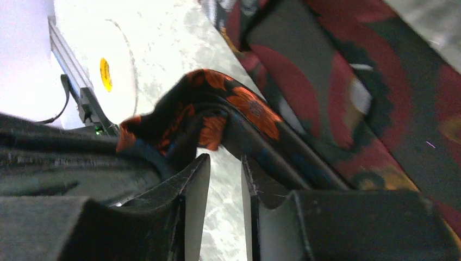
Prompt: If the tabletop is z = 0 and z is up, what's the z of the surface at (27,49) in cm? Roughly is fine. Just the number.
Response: 4

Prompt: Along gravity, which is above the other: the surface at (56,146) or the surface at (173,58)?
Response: surface at (56,146)

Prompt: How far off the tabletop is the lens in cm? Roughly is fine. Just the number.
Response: 11

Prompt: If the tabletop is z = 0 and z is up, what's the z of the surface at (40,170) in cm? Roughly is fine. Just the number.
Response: 10

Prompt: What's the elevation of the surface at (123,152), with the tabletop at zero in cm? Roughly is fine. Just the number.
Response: 7

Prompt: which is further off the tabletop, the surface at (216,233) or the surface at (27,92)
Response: surface at (27,92)

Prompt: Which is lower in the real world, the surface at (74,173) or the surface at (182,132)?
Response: surface at (182,132)

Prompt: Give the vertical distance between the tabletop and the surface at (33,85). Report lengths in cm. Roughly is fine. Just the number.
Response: 4

